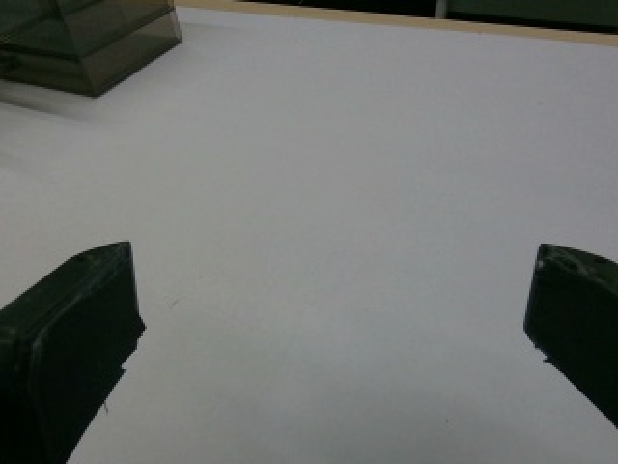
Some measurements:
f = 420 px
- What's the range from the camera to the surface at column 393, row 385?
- Roughly 17.2 cm
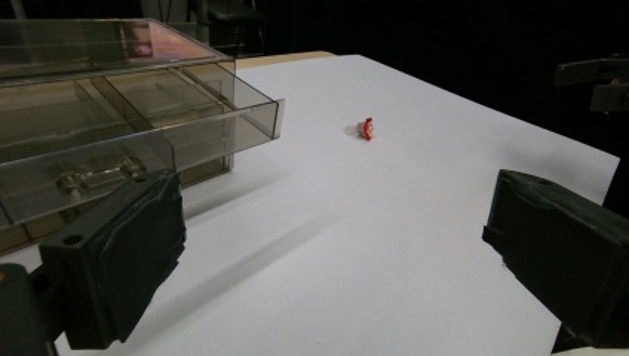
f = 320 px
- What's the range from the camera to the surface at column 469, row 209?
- Roughly 30.9 cm
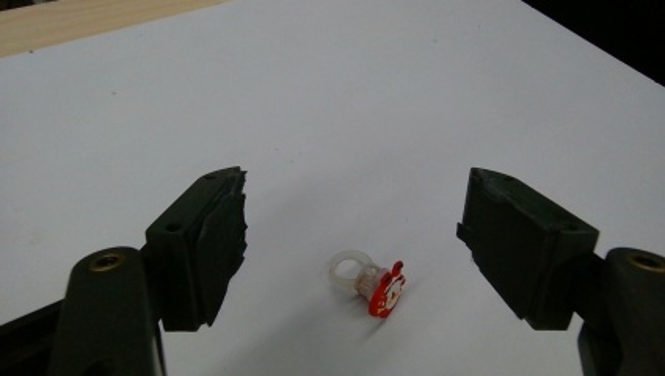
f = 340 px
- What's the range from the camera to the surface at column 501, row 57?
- Roughly 27.3 cm
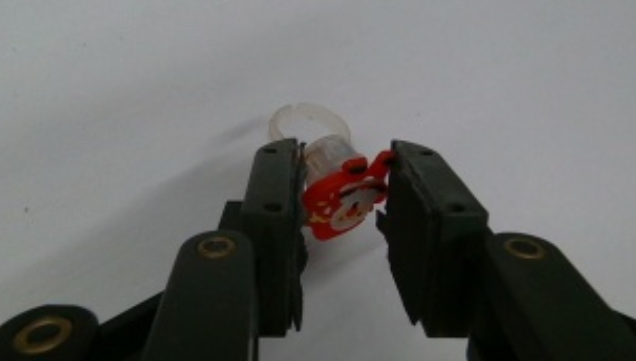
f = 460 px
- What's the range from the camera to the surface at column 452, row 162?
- Roughly 14.5 cm
